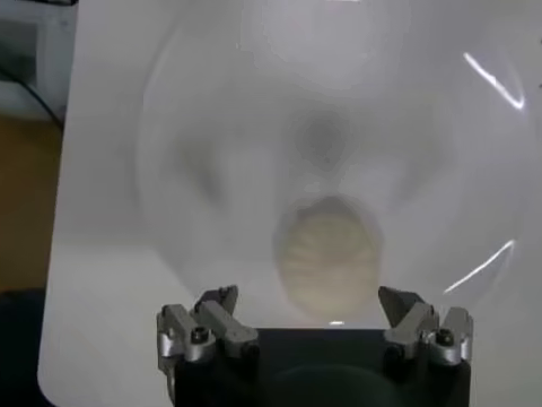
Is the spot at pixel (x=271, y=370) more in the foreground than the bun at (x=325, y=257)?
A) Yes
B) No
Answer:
A) Yes
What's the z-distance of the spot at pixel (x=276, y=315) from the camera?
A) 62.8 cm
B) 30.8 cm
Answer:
B) 30.8 cm
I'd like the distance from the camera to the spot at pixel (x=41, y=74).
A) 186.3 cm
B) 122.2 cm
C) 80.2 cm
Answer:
C) 80.2 cm
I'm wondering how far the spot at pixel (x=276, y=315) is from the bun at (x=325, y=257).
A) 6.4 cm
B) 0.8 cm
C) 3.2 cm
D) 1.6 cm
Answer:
A) 6.4 cm
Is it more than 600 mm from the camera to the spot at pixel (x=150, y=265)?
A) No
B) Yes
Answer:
A) No
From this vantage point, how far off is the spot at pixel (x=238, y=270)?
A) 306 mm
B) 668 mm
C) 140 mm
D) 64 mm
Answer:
A) 306 mm
